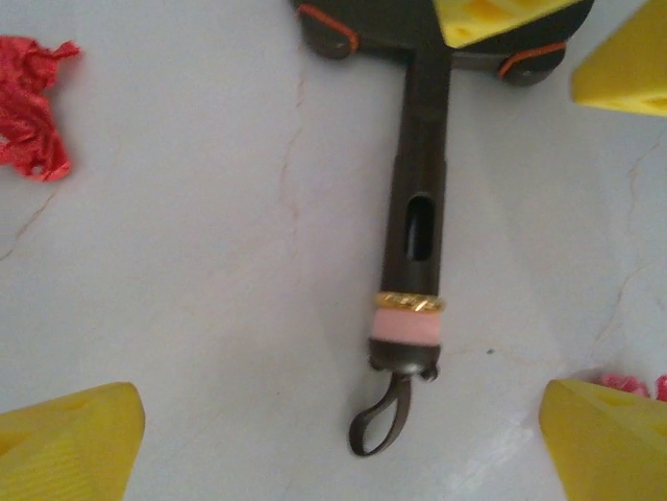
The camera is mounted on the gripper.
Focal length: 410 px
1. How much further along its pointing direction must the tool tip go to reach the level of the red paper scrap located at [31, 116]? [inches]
4.2 inches more.
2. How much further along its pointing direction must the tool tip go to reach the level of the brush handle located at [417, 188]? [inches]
3.6 inches more.
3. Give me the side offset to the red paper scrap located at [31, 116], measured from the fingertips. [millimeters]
130 millimeters to the left, roughly.
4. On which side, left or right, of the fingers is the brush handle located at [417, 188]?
Right, no doubt.
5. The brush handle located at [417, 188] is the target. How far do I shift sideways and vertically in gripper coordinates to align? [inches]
Move the gripper 1.2 inches to the right and 0.9 inches up.
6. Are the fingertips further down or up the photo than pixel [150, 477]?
In the photo, the fingertips appear further up.
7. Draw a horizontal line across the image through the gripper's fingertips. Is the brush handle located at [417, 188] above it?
Yes.
